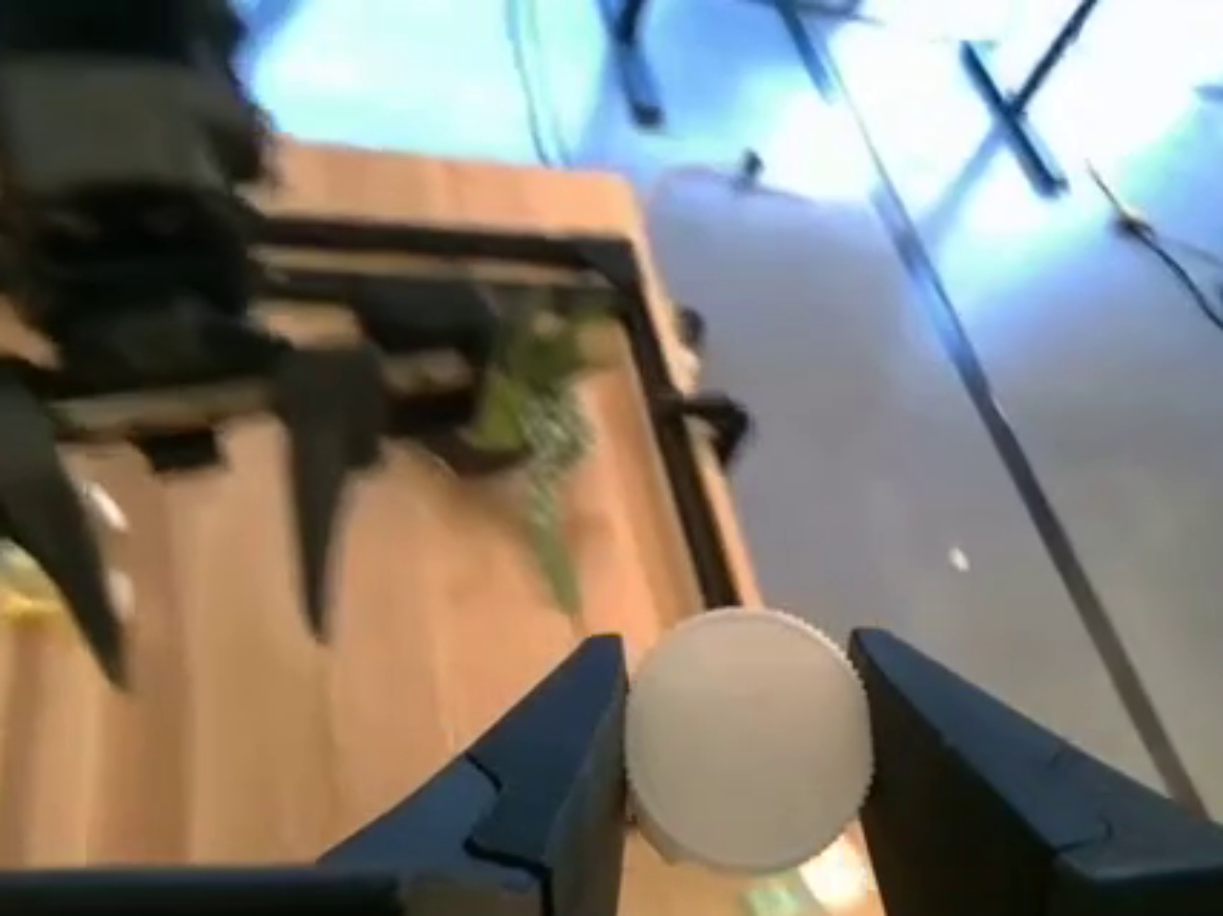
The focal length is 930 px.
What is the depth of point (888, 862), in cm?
8.9
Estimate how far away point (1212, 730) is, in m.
1.927
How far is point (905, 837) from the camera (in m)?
0.084
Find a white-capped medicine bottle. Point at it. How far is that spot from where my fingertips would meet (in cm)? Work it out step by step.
Where the fingertips would meet: at (746, 670), depth ≈ 10.9 cm
White-capped medicine bottle: at (744, 748), depth ≈ 9.2 cm
Ahead = object depth - fingertip depth = 9.2 - 10.9 = -1.7 cm
Right of the fingertips ≈ -0.2 cm
Down from the fingertips ≈ 0.5 cm
Straight-line distance = √(ahead² + right² + down²) = √((-1.7)² + (-0.2)² + 0.5²) = 1.8 cm
